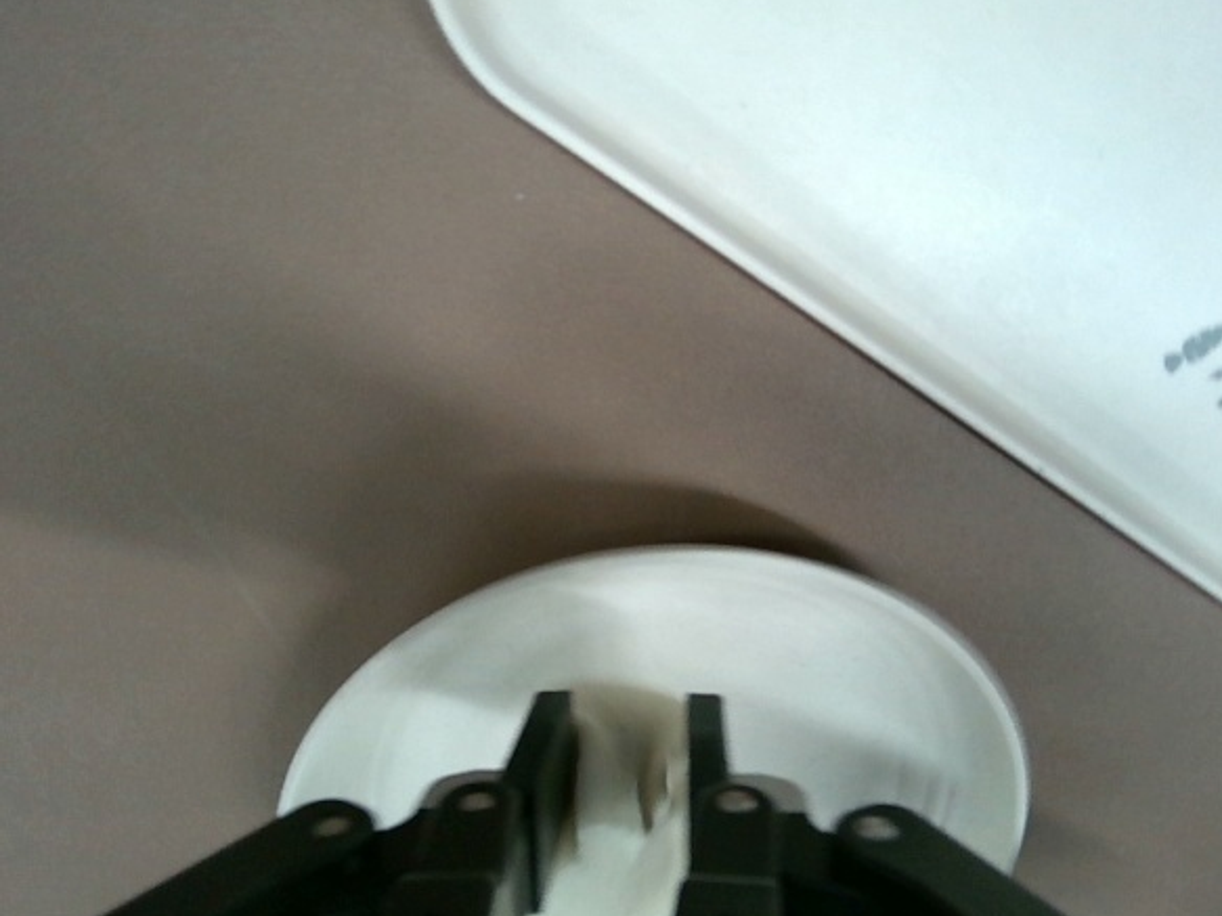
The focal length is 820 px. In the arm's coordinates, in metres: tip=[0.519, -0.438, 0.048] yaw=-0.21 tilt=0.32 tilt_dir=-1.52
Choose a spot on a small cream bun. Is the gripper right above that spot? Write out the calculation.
Small cream bun: at (625, 789)
Spot straight below the gripper: (626, 773)
Gap right in the image ≈ 0.000 m
Gap up in the image ≈ 0.003 m
Image right, in the arm's axes = (cos(yaw), sin(yaw)) = (cos(-0.21), sin(-0.21)) = (0.978, -0.208)
Image up, in the arm's axes = (-sin(yaw), cos(yaw)) = (0.208, 0.978)
Move = gap right · image right + gap up · image up = 0.000 · (0.978, -0.208) + 0.003 · (0.208, 0.978) = (0.001, 0.003) m
Goal = tip + move = (0.519, -0.438) + (0.001, 0.003) = (0.520, -0.435) m
Length of the move = √(0.001² + 0.003²) = 0.003 m
Lined up (within 0.02 m)? 0.003 < 0.02, so yes
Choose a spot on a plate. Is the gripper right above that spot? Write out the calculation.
Plate: at (839, 646)
Spot straight below the gripper: (626, 773)
Gap right in the image ≈ 0.050 m
Gap up in the image ≈ 0.010 m
Image right, in the arm's axes = (cos(yaw), sin(yaw)) = (cos(-0.21), sin(-0.21)) = (0.978, -0.208)
Image up, in the arm's axes = (-sin(yaw), cos(yaw)) = (0.208, 0.978)
Move = gap right · image right + gap up · image up = 0.050 · (0.978, -0.208) + 0.010 · (0.208, 0.978) = (0.051, -0.001) m
Goal = tip + move = (0.519, -0.438) + (0.051, -0.001) = (0.570, -0.439) m
Length of the move = √(0.051² + (-0.001)²) = 0.051 m
Lined up (within 0.02 m)? 0.051 ≥ 0.02, so no
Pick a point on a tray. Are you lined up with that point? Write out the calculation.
Tray: at (944, 185)
Spot straight below the gripper: (626, 773)
Gap right in the image ≈ 0.072 m
Gap up in the image ≈ 0.108 m
Image right, in the arm's axes = (cos(yaw), sin(yaw)) = (cos(-0.21), sin(-0.21)) = (0.978, -0.208)
Image up, in the arm's axes = (-sin(yaw), cos(yaw)) = (0.208, 0.978)
Move = gap right · image right + gap up · image up = 0.072 · (0.978, -0.208) + 0.108 · (0.208, 0.978) = (0.093, 0.091) m
Goal = tip + move = (0.519, -0.438) + (0.093, 0.091) = (0.612, -0.347) m
Length of the move = √(0.093² + 0.091²) = 0.130 m
Lined up (within 0.02 m)? 0.130 ≥ 0.02, so no
